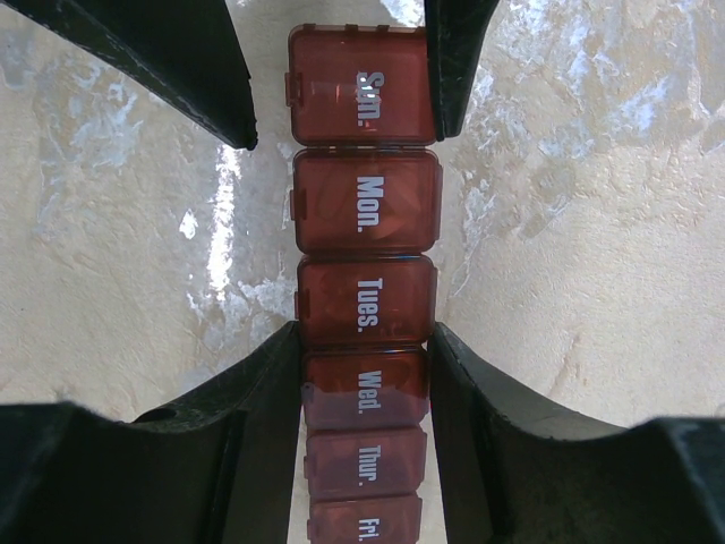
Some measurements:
Query: If I'm looking through this camera, how far away is the surface at (470, 171)? Answer in a sentence.
Result: The depth is 173 mm.
Query: If I'm looking through this camera, how far away is the pill organizer @ (365, 215)? Answer in a sentence.
Result: The depth is 118 mm.
Query: If I'm looking through this camera, how far away is the surface at (483, 337)? Answer in a sentence.
Result: The depth is 187 mm.
Query: If I'm looking through this camera, how far away is the surface at (419, 421)? Answer in a sentence.
Result: The depth is 143 mm.
Query: If I'm looking through this camera, how far away is the surface at (472, 249)? Answer in a sentence.
Result: The depth is 180 mm.
